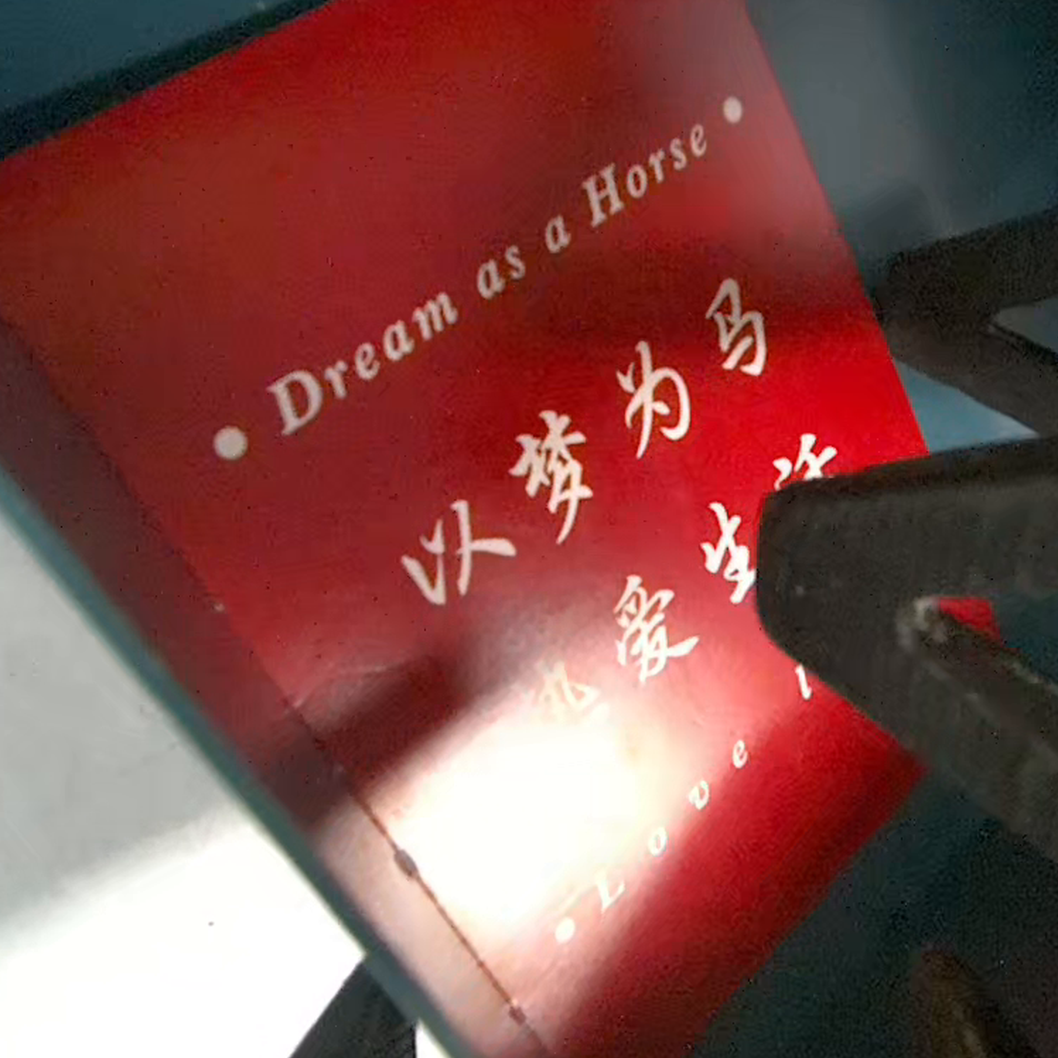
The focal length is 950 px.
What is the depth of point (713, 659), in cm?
13.9
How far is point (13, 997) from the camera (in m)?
0.11
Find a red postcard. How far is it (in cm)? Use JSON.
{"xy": [399, 334], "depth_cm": 11.3}
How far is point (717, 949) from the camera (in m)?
0.14
